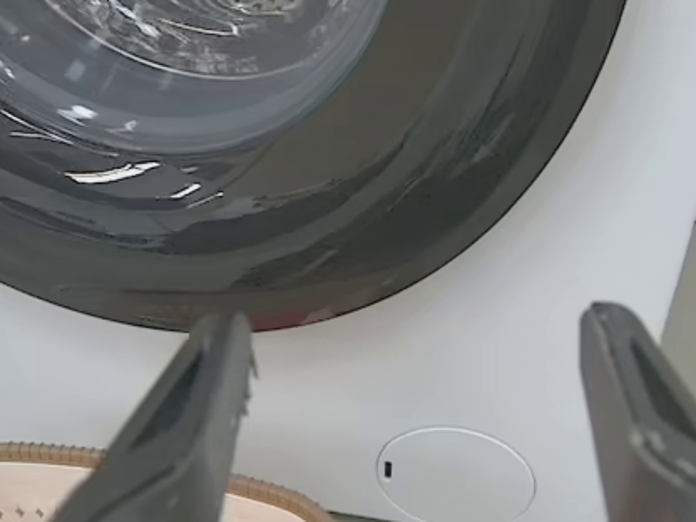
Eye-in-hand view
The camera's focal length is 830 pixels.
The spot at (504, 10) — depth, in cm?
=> 36.1
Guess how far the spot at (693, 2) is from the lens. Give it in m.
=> 0.369
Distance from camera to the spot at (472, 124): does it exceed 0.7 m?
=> No
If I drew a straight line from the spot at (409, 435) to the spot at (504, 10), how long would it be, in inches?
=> 12.8
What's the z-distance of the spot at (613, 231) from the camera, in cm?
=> 45.1
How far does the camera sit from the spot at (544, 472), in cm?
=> 57.7
